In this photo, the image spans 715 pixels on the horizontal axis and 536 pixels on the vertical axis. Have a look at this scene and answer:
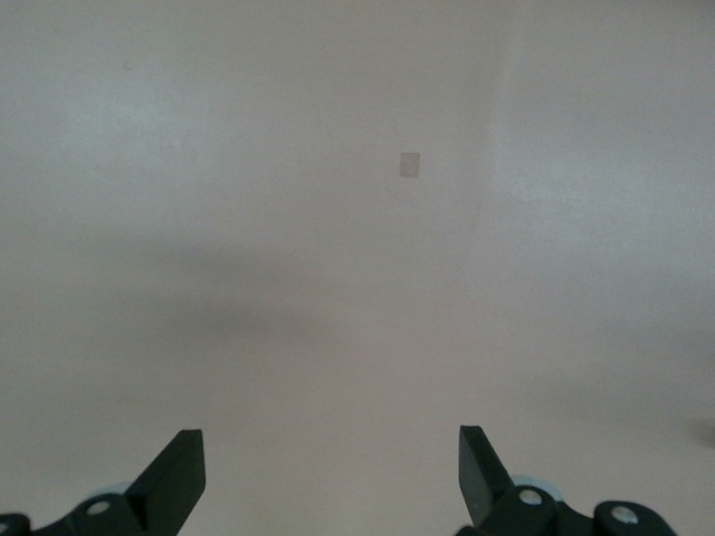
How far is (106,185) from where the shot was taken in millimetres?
559

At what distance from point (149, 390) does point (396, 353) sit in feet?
1.128

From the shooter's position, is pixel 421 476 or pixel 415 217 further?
pixel 421 476

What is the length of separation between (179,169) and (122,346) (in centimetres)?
25.4

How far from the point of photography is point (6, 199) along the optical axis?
1.864ft

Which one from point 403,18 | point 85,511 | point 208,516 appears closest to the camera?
point 85,511

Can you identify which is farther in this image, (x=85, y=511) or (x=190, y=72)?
(x=190, y=72)

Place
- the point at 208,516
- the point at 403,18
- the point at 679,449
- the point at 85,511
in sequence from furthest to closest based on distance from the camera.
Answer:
the point at 208,516
the point at 679,449
the point at 403,18
the point at 85,511

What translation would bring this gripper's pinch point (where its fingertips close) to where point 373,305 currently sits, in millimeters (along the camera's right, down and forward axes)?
(27, -20, 396)

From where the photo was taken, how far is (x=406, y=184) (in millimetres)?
538

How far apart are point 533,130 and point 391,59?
0.191 meters

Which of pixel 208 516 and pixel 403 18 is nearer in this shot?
pixel 403 18

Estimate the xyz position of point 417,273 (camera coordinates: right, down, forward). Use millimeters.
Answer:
(72, 0, 552)

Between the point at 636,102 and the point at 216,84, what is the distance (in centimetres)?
50.9

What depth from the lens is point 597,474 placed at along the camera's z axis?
57.4 centimetres

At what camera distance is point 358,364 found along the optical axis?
57.2 centimetres

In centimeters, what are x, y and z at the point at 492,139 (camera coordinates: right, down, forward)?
(16.0, -16.3, 52.5)

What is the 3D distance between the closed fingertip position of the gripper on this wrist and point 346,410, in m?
0.435

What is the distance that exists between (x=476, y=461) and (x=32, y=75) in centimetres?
68.7

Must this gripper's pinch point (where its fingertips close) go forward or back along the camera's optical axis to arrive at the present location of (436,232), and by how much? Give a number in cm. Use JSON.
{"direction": "forward", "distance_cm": 38.0}

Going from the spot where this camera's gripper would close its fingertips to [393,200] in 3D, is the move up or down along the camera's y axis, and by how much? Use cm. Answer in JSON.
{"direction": "up", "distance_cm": 15.3}

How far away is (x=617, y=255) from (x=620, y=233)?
2.6 cm

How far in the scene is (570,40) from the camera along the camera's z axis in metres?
0.505

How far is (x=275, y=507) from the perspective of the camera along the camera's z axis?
0.607 meters

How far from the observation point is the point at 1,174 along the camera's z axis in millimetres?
564

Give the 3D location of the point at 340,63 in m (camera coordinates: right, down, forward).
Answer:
(-0.025, -0.255, 0.523)

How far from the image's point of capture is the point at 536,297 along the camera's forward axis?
0.548 meters
